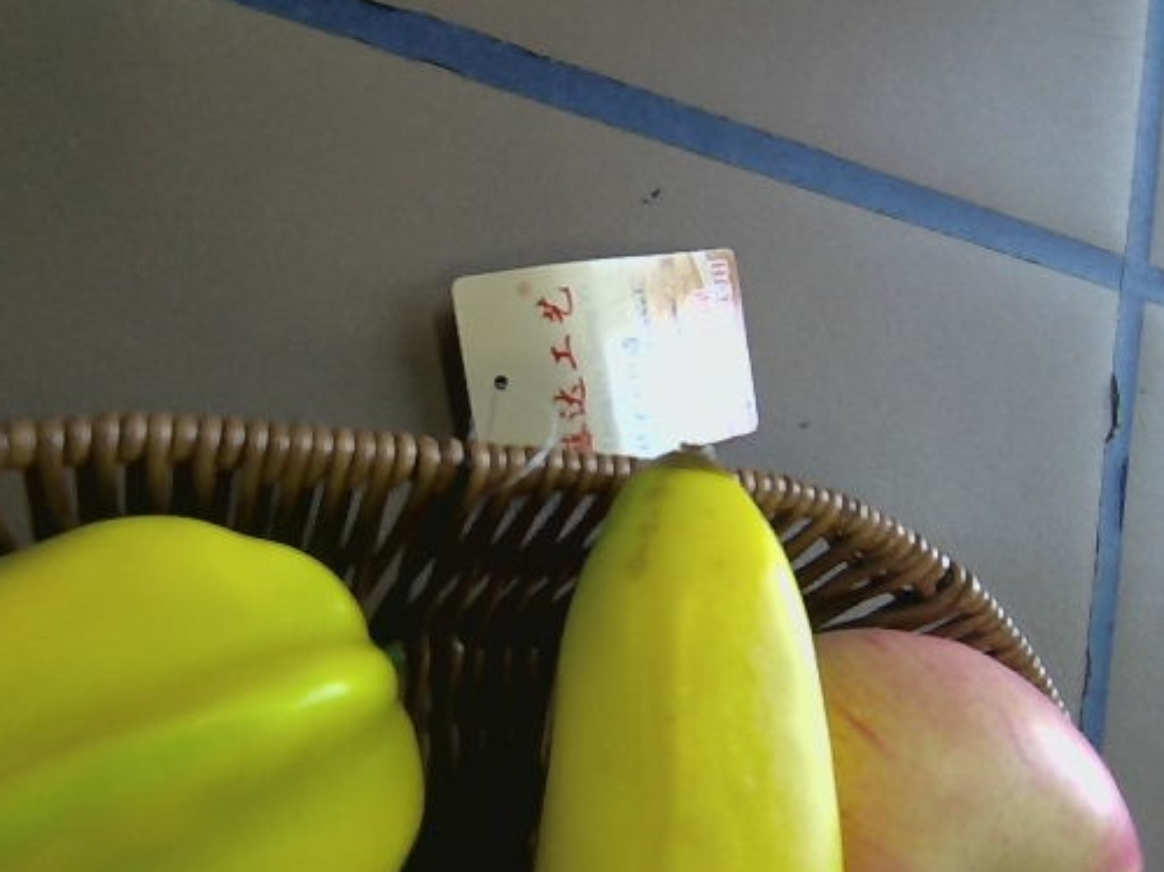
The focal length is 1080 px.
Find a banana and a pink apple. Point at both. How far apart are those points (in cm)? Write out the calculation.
Banana: at (686, 852), depth: about 12.1 cm
Pink apple: at (987, 838), depth: about 16.0 cm
Difference in the image plane: about 5.1 cm
Depth difference = 16.0 - 12.1 = 3.9 cm
Total distance = sqrt(difference in the image plane^2 + depth difference^2) = sqrt(5.1^2 + 3.9^2) = 6.4 cm
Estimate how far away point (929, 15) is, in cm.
27.0
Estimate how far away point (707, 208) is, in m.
0.24
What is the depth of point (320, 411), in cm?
20.1
